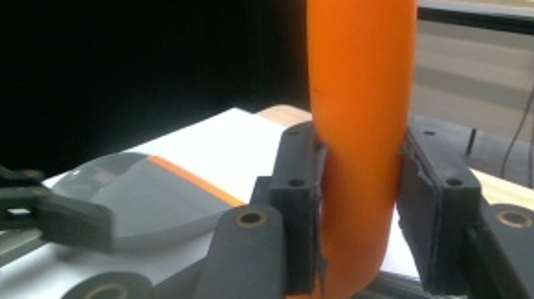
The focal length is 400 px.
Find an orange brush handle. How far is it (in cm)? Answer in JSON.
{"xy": [360, 77], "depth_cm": 8.5}
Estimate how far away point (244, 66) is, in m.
1.601
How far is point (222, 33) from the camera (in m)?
1.492
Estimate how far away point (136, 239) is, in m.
0.340
